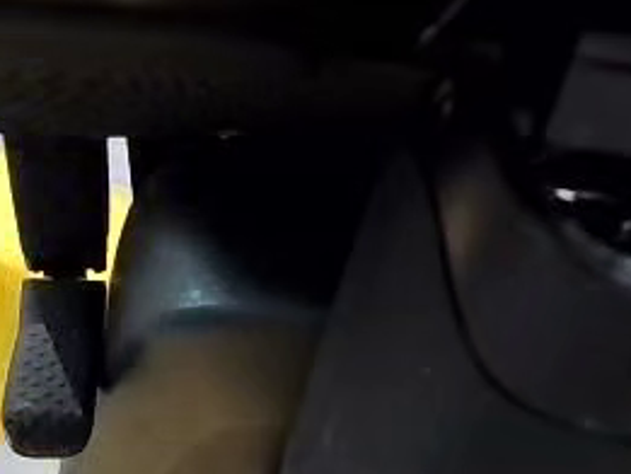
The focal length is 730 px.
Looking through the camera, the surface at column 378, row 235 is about 75 millimeters away.
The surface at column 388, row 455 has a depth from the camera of 74 millimeters.
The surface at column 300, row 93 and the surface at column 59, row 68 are 21 millimeters apart.
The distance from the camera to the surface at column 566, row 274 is 59 millimeters.
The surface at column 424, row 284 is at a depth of 70 millimeters.
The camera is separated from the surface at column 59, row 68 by 62 millimeters.
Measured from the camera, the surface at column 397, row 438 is 73 millimeters away.
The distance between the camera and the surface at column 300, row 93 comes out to 66 millimeters.
